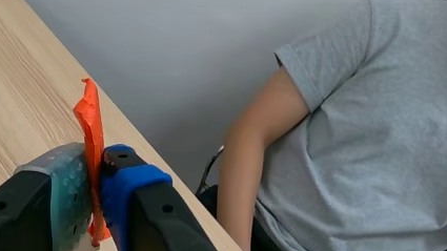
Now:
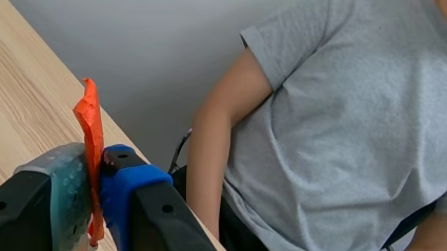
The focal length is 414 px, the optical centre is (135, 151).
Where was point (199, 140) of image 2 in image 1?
[230, 160]
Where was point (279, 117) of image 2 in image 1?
[316, 139]
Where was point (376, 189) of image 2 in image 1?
[422, 217]
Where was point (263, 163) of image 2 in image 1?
[299, 186]
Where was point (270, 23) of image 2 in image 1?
[307, 43]
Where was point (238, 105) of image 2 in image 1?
[273, 126]
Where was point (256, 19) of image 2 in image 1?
[291, 38]
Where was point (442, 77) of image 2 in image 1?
out of view
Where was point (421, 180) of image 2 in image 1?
out of view
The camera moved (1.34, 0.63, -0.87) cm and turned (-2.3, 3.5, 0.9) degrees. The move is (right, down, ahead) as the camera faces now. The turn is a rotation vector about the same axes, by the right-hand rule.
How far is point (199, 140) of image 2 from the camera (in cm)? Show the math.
In image 1: (230, 160)
Lens distortion: small
Corrected for the turn = (230, 160) rotated by (2.3, -3.5, -0.9) degrees = (204, 142)
Disparity in x = 204 − 199 = 5 px, too small to triangulate
Depth ≈ 80.3 cm
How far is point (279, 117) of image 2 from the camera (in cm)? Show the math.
In image 1: (316, 139)
Lens distortion: small
Corrected for the turn = (316, 139) rotated by (2.3, -3.5, -0.9) degrees = (287, 120)
Disparity in x = 287 − 279 = 8 px, too small to triangulate
Depth ≈ 77.7 cm
